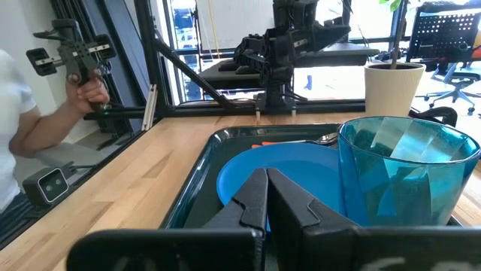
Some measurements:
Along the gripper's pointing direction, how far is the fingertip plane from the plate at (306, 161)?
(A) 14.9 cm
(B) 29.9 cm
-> (B)
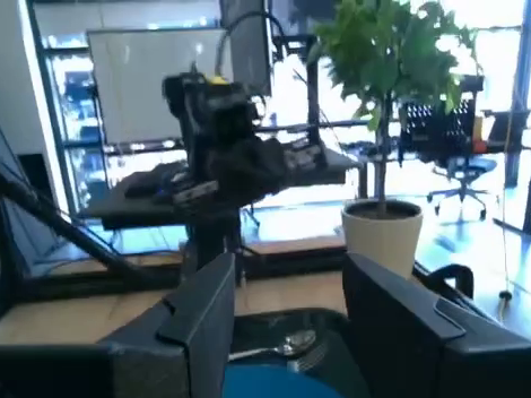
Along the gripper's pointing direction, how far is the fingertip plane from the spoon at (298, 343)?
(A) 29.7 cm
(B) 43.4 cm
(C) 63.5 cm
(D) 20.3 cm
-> (A)
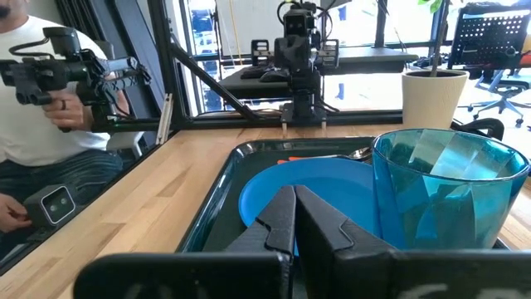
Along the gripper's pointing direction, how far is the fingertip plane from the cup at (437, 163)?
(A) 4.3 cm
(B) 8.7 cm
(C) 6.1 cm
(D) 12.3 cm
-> (B)
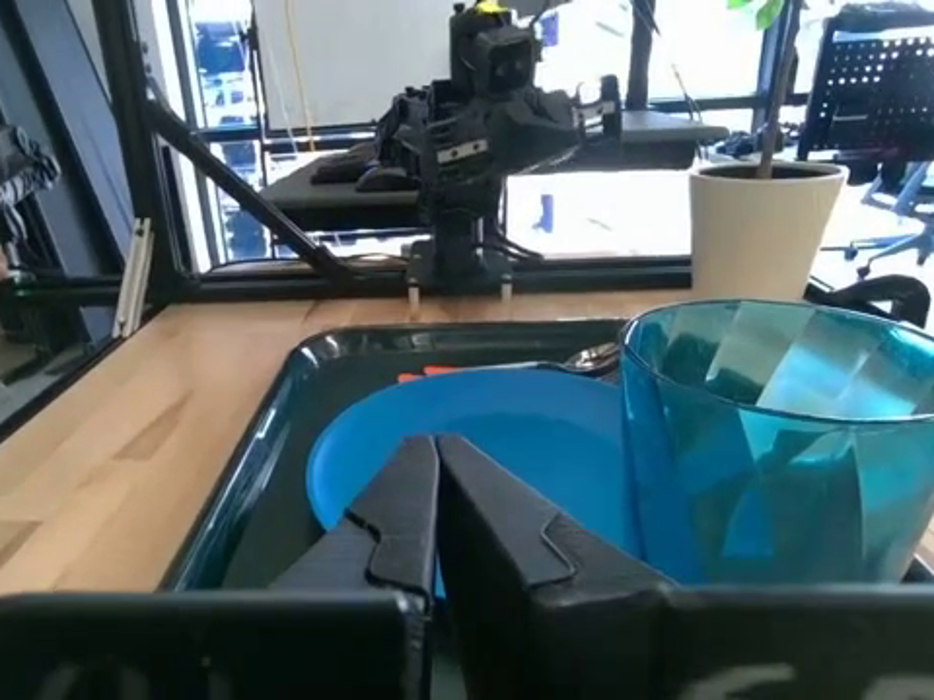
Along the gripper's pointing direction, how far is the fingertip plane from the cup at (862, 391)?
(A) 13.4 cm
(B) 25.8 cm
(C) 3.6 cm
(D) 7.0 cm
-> (D)
